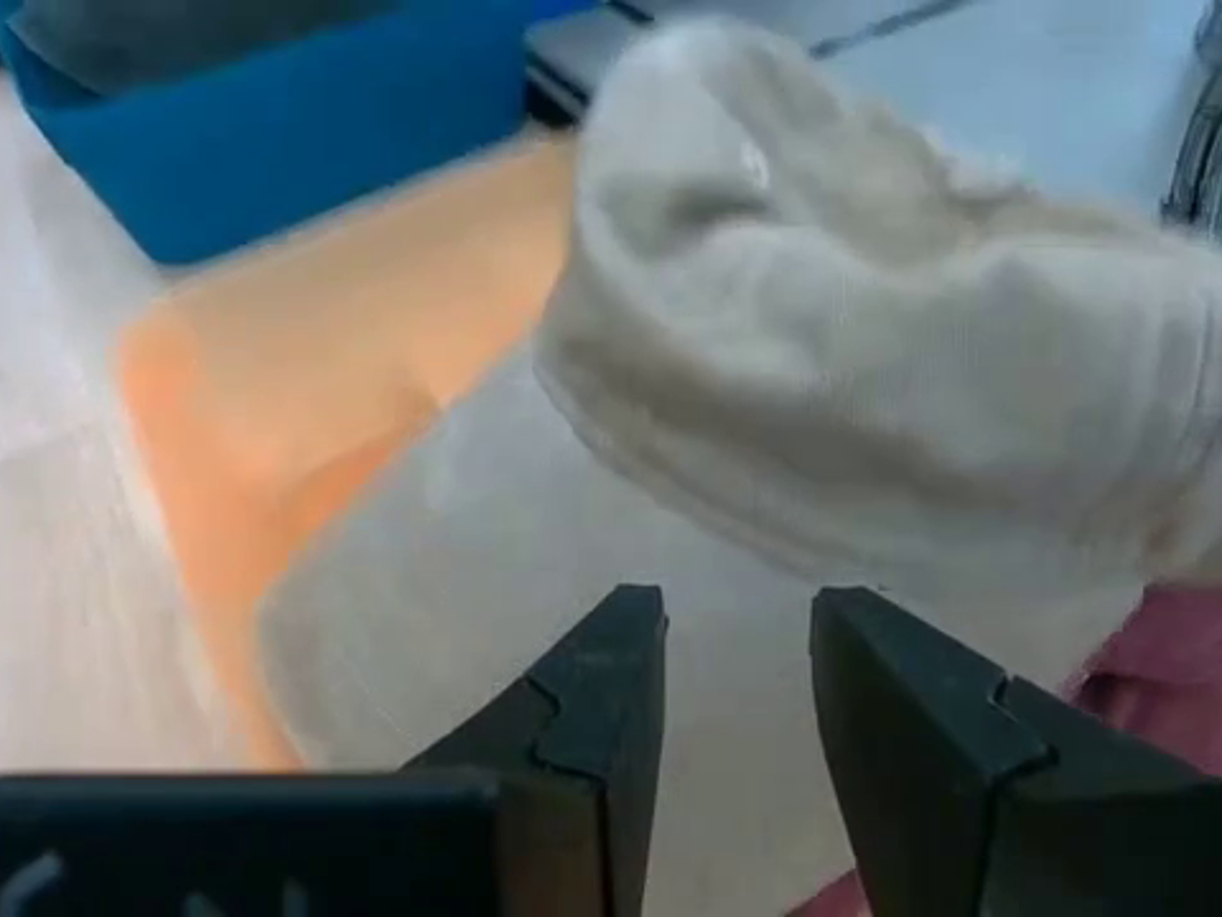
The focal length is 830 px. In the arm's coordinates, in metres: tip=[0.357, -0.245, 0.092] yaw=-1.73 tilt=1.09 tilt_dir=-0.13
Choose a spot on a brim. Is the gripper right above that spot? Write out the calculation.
Brim: at (497, 531)
Where the gripper would land: (733, 835)
Gap right in the image ≈ -0.040 m
Gap up in the image ≈ 0.027 m
Image right, in the arm's axes = (cos(yaw), sin(yaw)) = (cos(-1.73), sin(-1.73)) = (-0.159, -0.987)
Image up, in the arm's axes = (-sin(yaw), cos(yaw)) = (0.987, -0.159)
Move = gap right × image right + gap up × image up = -0.040 × (-0.159, -0.987) + 0.027 × (0.987, -0.159) = (0.033, 0.035) m
Target = tip + move = (0.357, -0.245) + (0.033, 0.035) = (0.390, -0.210) m
Distance to move = √(0.033² + 0.035²) = 0.048 m
Lined up (within 0.02 m)? 0.048 ≥ 0.02, so no
